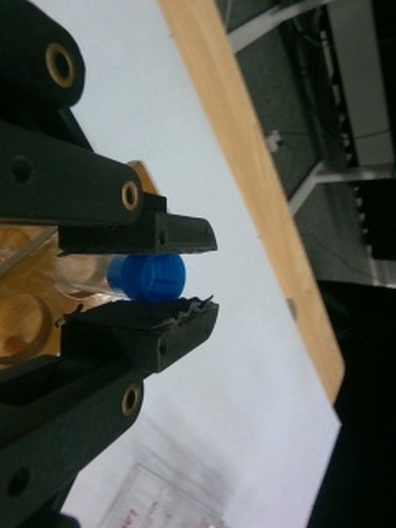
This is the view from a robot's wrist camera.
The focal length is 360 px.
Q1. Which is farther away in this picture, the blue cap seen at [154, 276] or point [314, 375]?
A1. Point [314, 375], by depth.

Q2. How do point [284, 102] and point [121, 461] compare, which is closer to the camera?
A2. That's point [121, 461].

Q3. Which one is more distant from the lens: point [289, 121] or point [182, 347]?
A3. Point [289, 121] is further away.

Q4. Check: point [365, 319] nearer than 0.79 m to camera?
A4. No.

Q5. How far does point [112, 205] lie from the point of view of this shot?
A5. 0.065 m.

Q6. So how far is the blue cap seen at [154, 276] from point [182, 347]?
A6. That's roughly 0.019 m.

